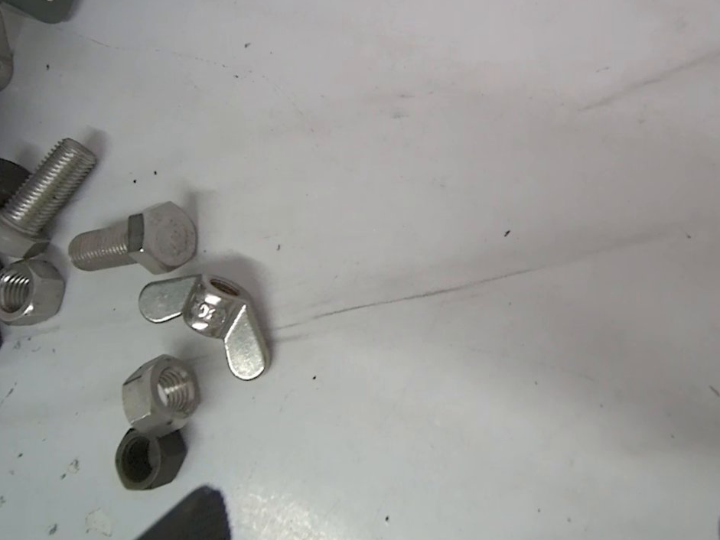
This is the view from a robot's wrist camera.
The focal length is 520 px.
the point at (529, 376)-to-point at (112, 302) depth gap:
3.1 in
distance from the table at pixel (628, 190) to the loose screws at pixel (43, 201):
9.5 in
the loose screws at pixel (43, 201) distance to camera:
10.0 in
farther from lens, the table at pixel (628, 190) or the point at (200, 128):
The point at (200, 128)
